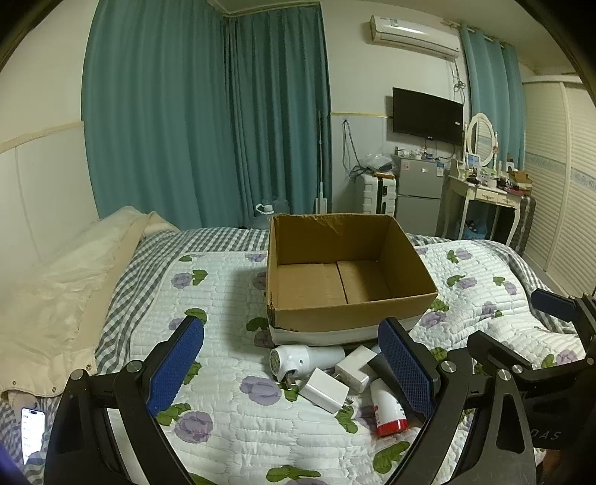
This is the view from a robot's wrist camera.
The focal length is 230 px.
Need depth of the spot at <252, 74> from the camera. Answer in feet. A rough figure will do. 5
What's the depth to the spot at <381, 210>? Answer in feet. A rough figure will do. 5
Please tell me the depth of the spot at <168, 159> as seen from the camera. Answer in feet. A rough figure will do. 4
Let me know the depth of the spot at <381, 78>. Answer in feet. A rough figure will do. 5
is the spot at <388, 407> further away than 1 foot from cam No.
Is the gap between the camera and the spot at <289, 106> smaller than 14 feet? Yes.
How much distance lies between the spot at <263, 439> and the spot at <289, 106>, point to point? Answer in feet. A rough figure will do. 7
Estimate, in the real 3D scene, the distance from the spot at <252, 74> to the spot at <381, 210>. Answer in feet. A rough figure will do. 6
